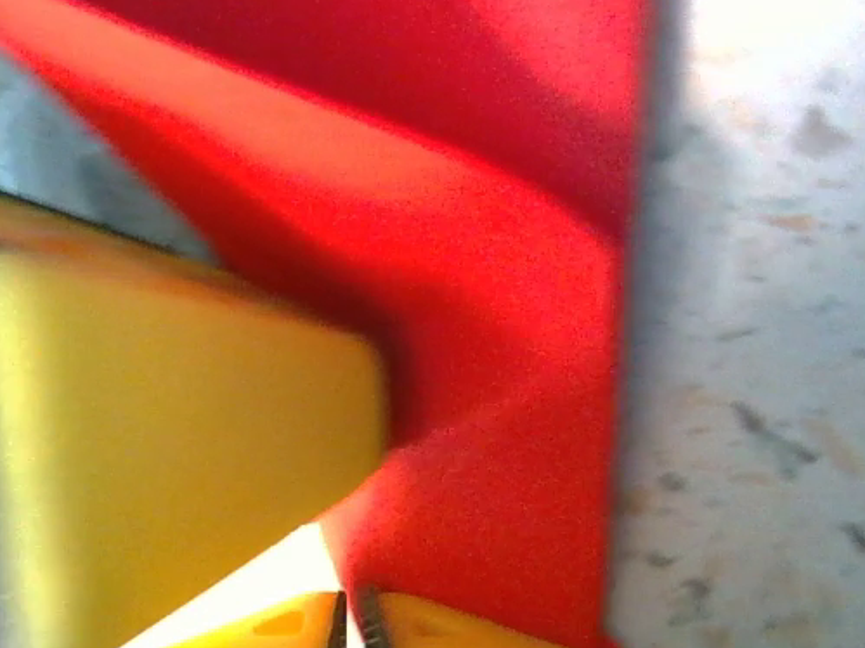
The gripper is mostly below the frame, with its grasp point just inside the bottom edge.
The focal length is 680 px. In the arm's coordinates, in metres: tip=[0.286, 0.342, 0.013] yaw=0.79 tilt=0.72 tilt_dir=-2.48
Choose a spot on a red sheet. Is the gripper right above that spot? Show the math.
Red sheet: at (394, 130)
Spot straight below the gripper: (360, 623)
Offset right in the image ≈ 0.005 m
Offset up in the image ≈ 0.064 m
Image right, in the arm's axes = (cos(yaw), sin(yaw)) = (cos(0.79), sin(0.79)) = (0.704, 0.710)
Image up, in the arm's axes = (-sin(yaw), cos(yaw)) = (-0.710, 0.704)
Move = offset right · image right + offset up · image up = 0.005 · (0.704, 0.710) + 0.064 · (-0.710, 0.704) = (-0.042, 0.049) m
Target = tip + move = (0.286, 0.342) + (-0.042, 0.049) = (0.244, 0.391) m
Length of the move = √((-0.042)² + 0.049²) = 0.065 m
Lined up (within 0.02 m)? 0.065 ≥ 0.02, so no
